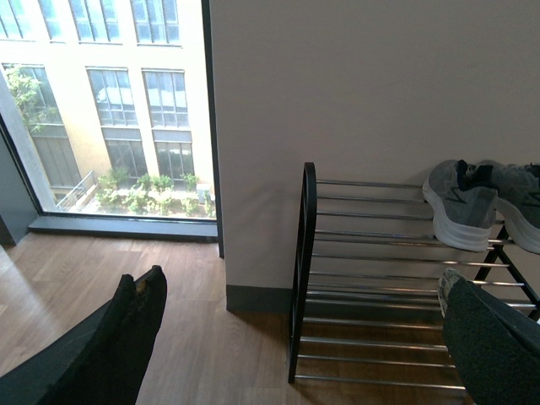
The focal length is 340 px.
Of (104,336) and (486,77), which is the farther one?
(486,77)

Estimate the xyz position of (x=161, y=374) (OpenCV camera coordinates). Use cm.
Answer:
(-27.1, 42.2, 83.6)

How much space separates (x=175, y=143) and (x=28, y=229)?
0.743 meters

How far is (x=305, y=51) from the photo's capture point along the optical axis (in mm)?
532

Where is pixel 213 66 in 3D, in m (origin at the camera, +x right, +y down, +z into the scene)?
(-0.092, -0.231, 0.554)

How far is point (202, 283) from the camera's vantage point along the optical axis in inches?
43.32

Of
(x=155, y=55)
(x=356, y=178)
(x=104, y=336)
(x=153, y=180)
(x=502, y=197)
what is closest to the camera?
(x=104, y=336)

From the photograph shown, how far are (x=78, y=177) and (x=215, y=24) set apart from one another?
3.175 feet

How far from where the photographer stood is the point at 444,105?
560mm

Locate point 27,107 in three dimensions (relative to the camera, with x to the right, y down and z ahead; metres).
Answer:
(-0.787, -0.319, 1.083)

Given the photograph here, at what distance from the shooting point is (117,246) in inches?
51.77

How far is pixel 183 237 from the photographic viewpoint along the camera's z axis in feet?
4.304

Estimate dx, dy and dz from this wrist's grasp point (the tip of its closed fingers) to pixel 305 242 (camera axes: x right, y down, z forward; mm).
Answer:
(45, 35, 414)

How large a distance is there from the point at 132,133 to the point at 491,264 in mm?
1069

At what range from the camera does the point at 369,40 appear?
517mm

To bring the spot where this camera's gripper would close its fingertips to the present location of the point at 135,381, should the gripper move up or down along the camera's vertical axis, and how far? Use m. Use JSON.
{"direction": "down", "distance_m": 0.022}

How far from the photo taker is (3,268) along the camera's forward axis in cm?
121.5

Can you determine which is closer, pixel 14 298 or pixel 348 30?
pixel 348 30

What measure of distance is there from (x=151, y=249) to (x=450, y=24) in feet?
3.770

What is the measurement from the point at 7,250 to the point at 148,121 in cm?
80.3

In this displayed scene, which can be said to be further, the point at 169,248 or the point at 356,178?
the point at 169,248

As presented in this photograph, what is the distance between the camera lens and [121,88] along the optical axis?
102.3 centimetres

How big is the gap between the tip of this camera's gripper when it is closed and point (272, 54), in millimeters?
509

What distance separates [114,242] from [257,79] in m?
1.042

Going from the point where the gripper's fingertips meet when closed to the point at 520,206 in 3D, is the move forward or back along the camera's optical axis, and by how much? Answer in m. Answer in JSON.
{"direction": "forward", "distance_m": 0.355}

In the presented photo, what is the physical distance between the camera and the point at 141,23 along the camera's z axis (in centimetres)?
89.1

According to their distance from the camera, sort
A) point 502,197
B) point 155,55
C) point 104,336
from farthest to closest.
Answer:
point 155,55 → point 502,197 → point 104,336
